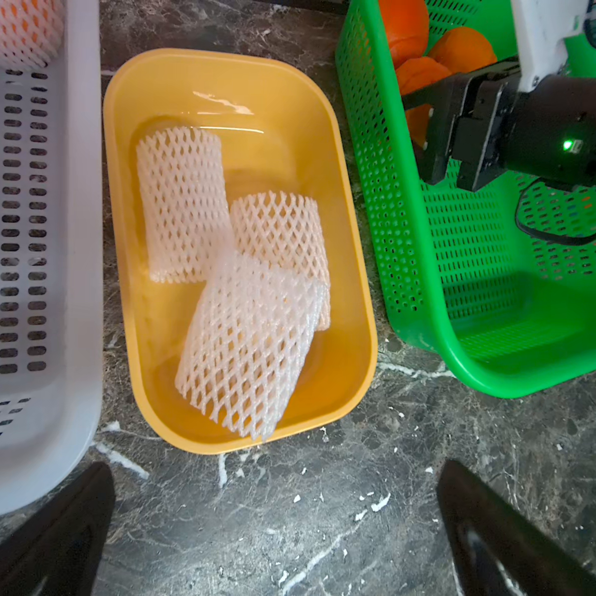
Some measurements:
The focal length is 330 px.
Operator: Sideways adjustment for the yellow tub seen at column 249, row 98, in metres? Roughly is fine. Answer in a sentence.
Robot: For the fingers to line up with the yellow tub, the hand should shift 0.02 meters to the left.
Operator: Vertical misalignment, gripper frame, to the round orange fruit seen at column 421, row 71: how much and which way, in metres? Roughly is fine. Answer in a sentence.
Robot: Measured in the wrist cam image, the round orange fruit seen at column 421, row 71's vertical distance from the end effector's aim line is 0.11 meters up.
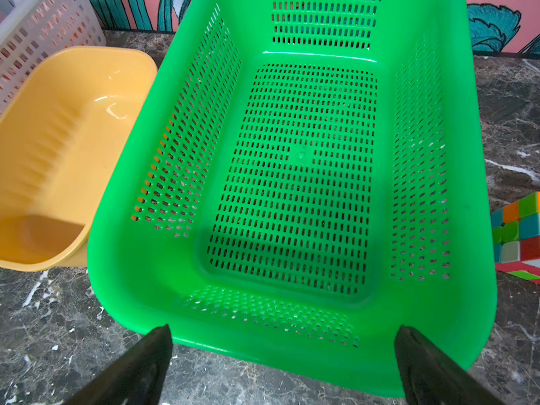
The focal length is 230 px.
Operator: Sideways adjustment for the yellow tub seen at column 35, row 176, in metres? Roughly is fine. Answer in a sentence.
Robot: For the fingers to line up with the yellow tub, the hand should shift 0.30 meters to the left.
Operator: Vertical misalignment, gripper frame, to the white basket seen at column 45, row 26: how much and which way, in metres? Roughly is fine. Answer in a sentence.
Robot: Measured in the wrist cam image, the white basket seen at column 45, row 26's vertical distance from the end effector's aim line is 0.15 meters up.
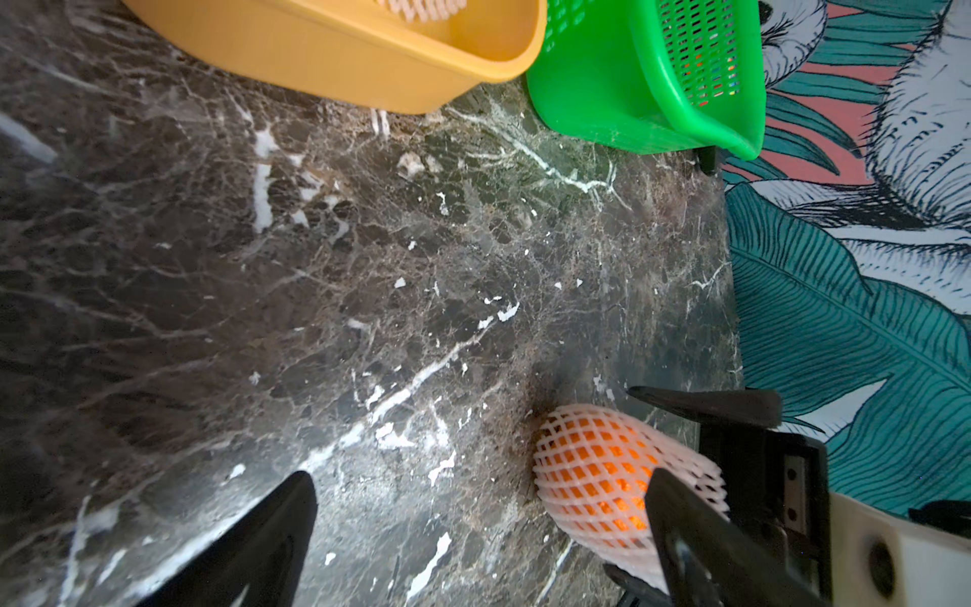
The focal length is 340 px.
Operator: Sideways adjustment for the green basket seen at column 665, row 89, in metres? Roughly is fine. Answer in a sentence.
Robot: For the fingers to line up with the green basket, the hand should shift 0.09 meters to the right.
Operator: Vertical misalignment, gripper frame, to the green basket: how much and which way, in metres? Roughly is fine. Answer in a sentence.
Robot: Measured in the wrist cam image, the green basket's vertical distance from the end effector's aim line is 0.10 meters up.
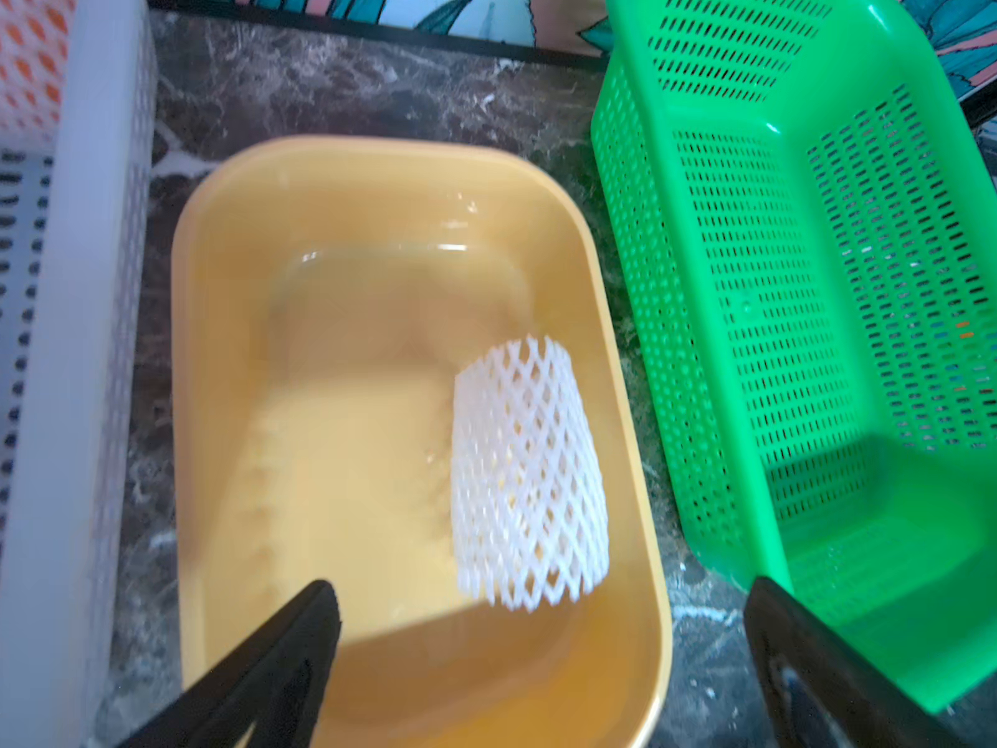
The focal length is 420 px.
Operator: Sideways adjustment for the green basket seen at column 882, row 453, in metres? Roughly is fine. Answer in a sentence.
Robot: For the fingers to line up with the green basket seen at column 882, row 453, the hand should shift 0.26 meters to the right.
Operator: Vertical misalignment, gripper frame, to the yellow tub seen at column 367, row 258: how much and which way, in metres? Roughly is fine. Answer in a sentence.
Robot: Measured in the wrist cam image, the yellow tub's vertical distance from the end effector's aim line is 0.03 meters up.
